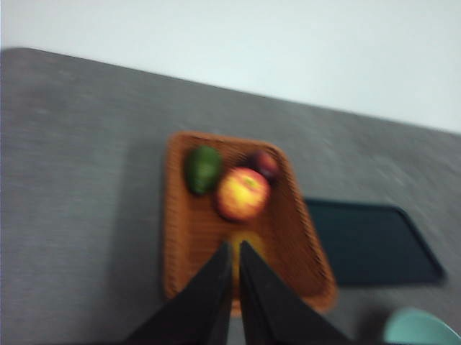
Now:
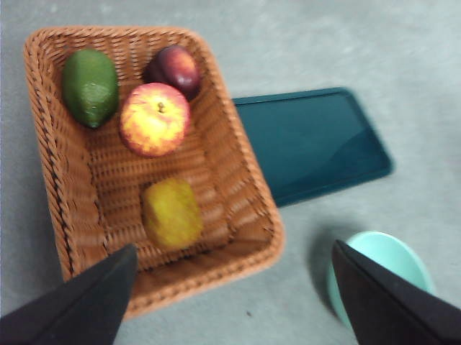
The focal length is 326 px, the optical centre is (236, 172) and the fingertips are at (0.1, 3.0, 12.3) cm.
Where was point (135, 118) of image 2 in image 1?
[230, 185]
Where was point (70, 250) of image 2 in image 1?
[174, 257]
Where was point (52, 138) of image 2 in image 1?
[176, 188]
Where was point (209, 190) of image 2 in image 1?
[274, 258]
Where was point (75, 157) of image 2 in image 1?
[184, 207]
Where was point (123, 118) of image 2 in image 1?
[222, 187]
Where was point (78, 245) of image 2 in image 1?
[179, 256]
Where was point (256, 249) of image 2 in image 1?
[309, 295]
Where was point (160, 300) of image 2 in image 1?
[237, 308]
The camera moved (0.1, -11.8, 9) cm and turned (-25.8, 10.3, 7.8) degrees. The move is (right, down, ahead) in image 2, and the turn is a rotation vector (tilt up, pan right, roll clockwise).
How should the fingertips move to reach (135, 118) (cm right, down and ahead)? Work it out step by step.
Same point in image 1: (230, 185)
Lens distortion: small
Corrected for the turn = (230, 185) rotated by (25.8, -10.3, -7.8) degrees = (158, 34)
Parallax in y = 34 - 118 = -84 px
Pixels from centre = 34 - 172 = -138 px
Depth = (focal length × move down - pixels from centre × move ahead) / parallax = (326 × (-11.8) - (-138) × 9) / (-84) = (-3846.8 - (-1242)) / (-84) = -2604.8 / (-84) = 31.0 cm
Right of the camera = (x - centre x) × depth / focal length = (135 - 236) × 31.0 / 326 = -9.6 cm
Down from the camera = (y - centre y) × depth / focal length = (118 - 172) × 31.0 / 326 = -5.1 cm
Offset = (right, down, depth) - fingertips = (-9.6, -5.1, 31.0) - (0.1, 3.0, 12.3) = (-9.7, -8.1, 18.7) cm
Between the fingers? no
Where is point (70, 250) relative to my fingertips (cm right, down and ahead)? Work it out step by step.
Same point in image 1: (174, 257)
Lens distortion: small
Corrected for the turn = (174, 257) rotated by (25.8, -10.3, -7.8) degrees = (114, 120)
Parallax in y = 120 - 250 = -130 px
Pixels from centre = 120 - 172 = -52 px
Depth = (focal length × move down - pixels from centre × move ahead) / parallax = (326 × (-11.8) - (-52) × 9) / (-130) = (-3846.8 - (-468)) / (-130) = -3378.8 / (-130) = 26.0 cm
Right of the camera ≈ -13.0 cm
Down from the camera ≈ 6.1 cm
Offset = (right, down, depth) - fingertips = (-13.0, 6.1, 26.0) - (0.1, 3.0, 12.3) = (-13.1, 3.1, 13.7) cm
Between the fingers? no
